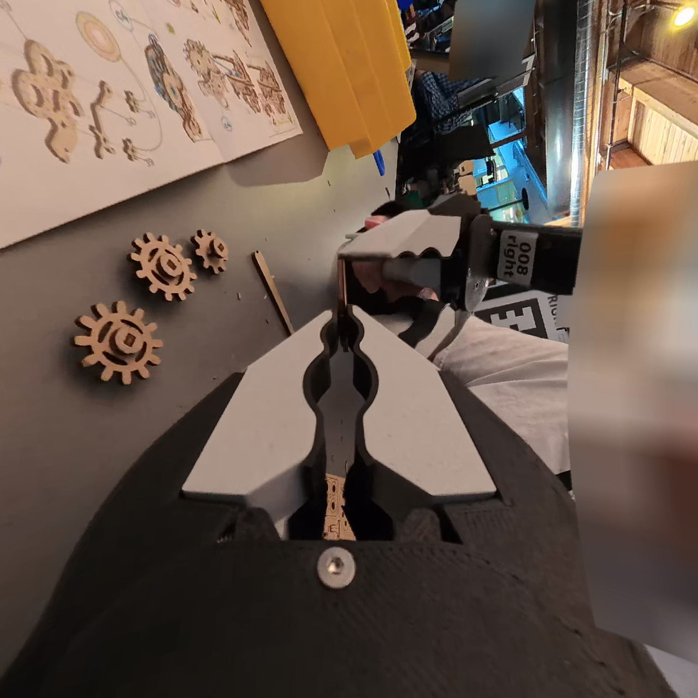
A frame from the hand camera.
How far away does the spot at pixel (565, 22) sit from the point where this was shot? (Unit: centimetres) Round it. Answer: 445 centimetres
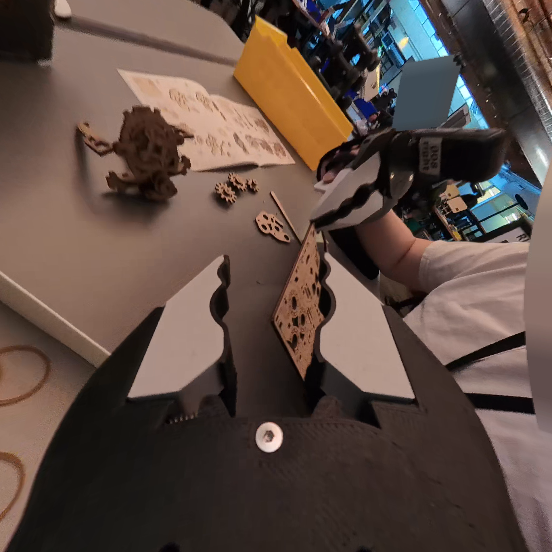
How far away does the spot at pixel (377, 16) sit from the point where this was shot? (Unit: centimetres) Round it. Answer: 466 centimetres
